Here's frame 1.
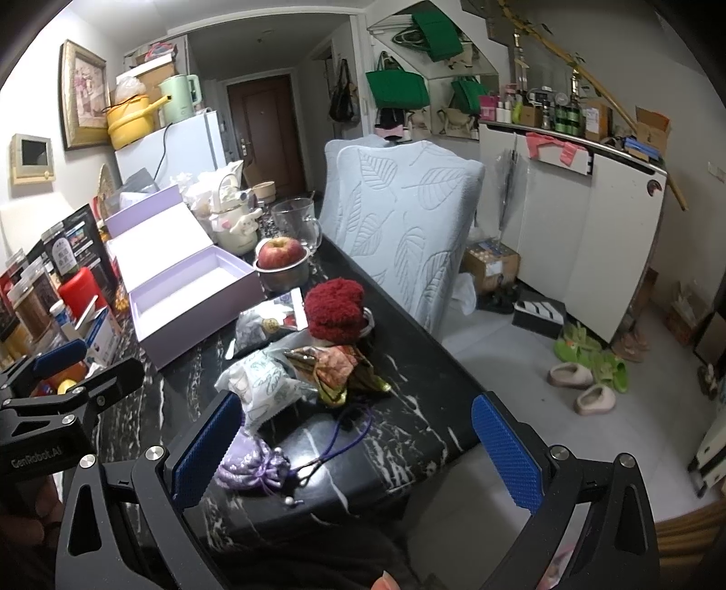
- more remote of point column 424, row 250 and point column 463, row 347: Point column 463, row 347
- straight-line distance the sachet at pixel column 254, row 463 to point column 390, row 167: 61.3 centimeters
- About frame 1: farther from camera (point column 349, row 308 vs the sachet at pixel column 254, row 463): Point column 349, row 308
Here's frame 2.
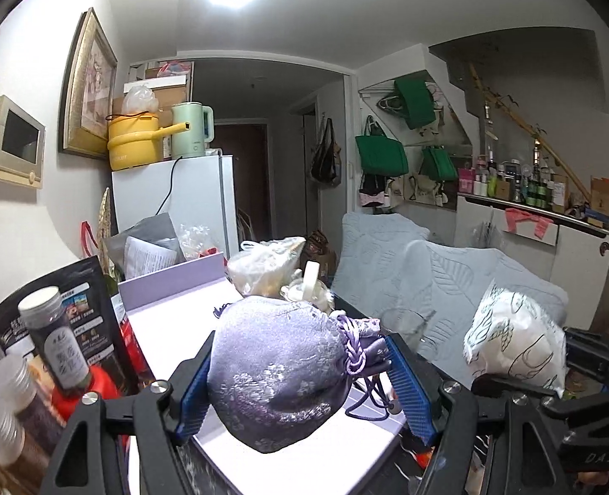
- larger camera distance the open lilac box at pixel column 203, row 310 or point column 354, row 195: Point column 354, row 195
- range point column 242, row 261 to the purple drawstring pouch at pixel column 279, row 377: 47.3 centimeters
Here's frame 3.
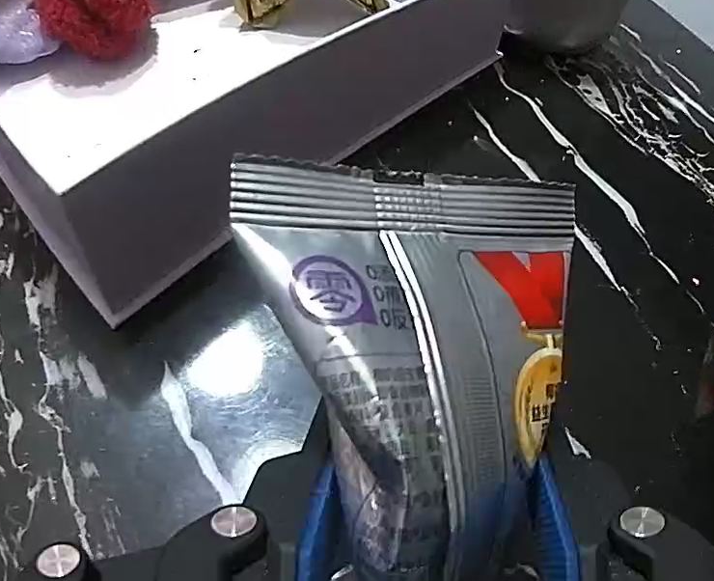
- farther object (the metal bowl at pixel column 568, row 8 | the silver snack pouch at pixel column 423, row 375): The metal bowl
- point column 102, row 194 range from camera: 14.5 centimeters
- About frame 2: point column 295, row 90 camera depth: 237.1 centimeters
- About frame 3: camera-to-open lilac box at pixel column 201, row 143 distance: 16.2 centimeters
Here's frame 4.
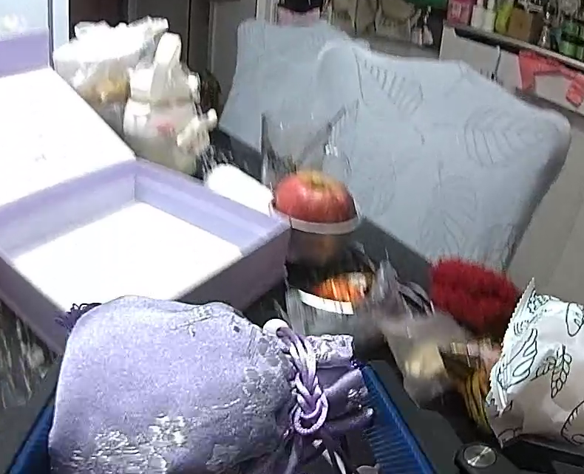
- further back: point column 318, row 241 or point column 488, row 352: Point column 318, row 241
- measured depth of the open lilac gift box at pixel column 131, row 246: 44.5 centimeters
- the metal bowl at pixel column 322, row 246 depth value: 44.1 centimeters
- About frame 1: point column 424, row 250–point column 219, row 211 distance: 43.9 centimeters
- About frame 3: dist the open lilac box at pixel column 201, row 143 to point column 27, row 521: 12.1 centimeters
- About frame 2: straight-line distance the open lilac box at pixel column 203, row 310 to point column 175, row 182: 67.4 centimeters
